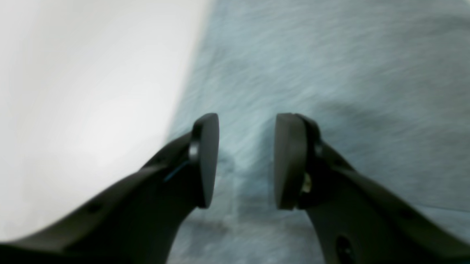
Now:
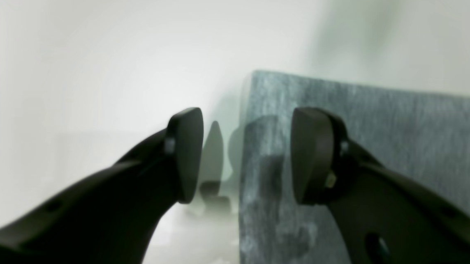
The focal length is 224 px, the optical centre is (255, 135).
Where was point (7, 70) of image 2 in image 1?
out of view
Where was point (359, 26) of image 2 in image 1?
out of view
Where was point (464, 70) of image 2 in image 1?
out of view
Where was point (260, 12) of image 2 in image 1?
out of view
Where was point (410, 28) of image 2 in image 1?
out of view
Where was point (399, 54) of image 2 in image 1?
out of view
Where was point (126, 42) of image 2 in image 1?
out of view
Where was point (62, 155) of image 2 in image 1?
out of view
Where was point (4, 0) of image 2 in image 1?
out of view
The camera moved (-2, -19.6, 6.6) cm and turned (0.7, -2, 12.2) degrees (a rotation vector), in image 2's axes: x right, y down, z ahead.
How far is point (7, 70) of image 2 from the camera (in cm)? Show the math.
Same point in image 1: out of view, so can't triangulate
Depth ~ 14.7 cm
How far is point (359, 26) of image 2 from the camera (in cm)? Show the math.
Same point in image 1: out of view, so can't triangulate
Depth ~ 17.9 cm
